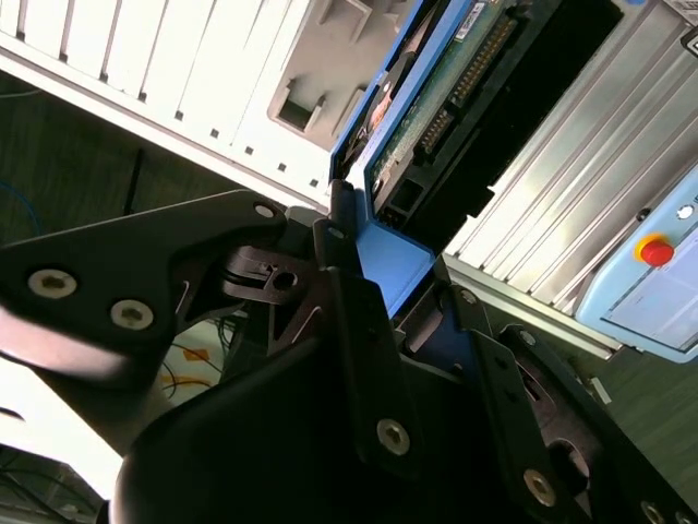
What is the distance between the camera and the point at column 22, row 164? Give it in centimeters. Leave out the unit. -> 134.3
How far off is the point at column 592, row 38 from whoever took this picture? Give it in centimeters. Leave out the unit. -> 10.6
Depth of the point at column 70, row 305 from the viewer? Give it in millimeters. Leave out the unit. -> 65
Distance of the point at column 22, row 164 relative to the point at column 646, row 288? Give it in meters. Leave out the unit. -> 1.649
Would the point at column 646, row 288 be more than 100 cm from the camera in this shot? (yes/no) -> No.
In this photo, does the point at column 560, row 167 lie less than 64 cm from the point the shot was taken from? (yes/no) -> Yes.
